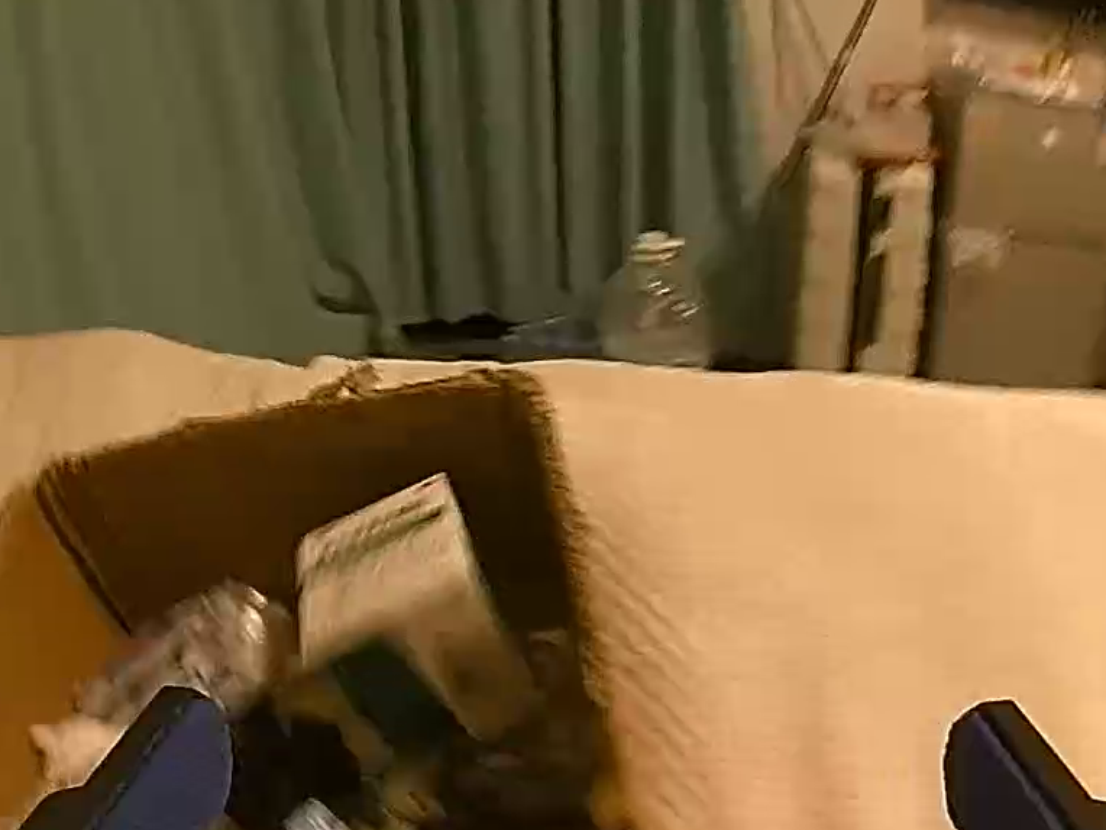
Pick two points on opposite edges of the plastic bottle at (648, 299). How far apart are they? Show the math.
Physical span ≈ 20.5 cm
Edge pixels: (601, 299), (702, 299)
Span in pixels = 702 - 601 = 101 px
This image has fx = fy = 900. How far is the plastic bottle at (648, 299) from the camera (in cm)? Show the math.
Distance = focal length × physical span / span in pixels = 900 × 20.5 / 101 = 182.7 cm
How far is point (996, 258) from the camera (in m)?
1.74
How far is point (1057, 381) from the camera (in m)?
1.85
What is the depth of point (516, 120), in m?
2.13
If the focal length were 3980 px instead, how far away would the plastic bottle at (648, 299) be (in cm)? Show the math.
Distance = focal length × physical span / span in pixels = 3980 × 20.5 / 101 = 807.8 cm
